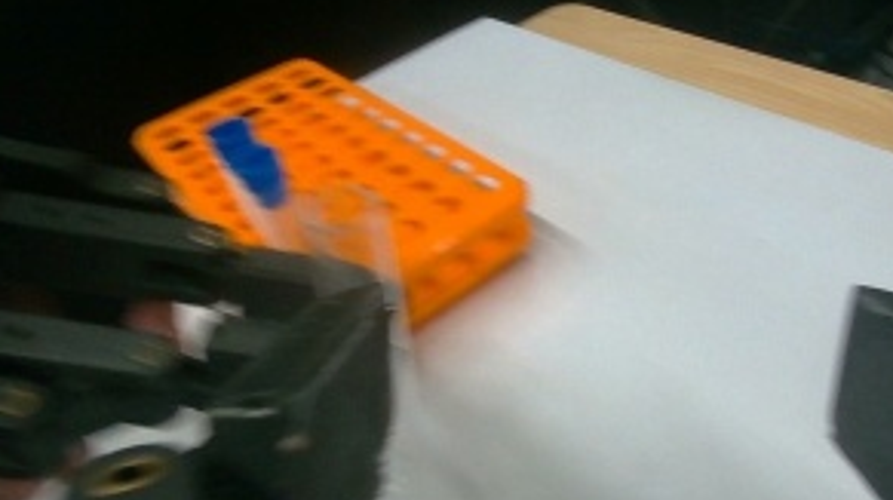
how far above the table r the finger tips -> 0.147 metres.
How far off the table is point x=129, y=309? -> 0.129 metres.
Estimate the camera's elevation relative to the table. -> 0.232 metres.
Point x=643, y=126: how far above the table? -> 0.000 metres.
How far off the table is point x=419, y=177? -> 0.047 metres.
